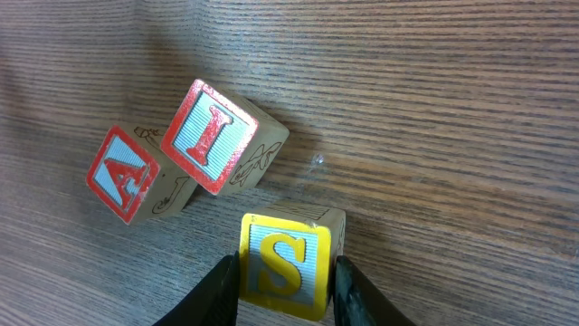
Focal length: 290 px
Along the approach axis only, how far from the fingertips to the red-lettered cube at (137, 181), in cm?
Answer:
about 2.4 centimetres
How far must the arm move sideways so the gripper is aligned with the red-lettered cube at (137, 181), in cm?
Answer:
left by 5.6 centimetres
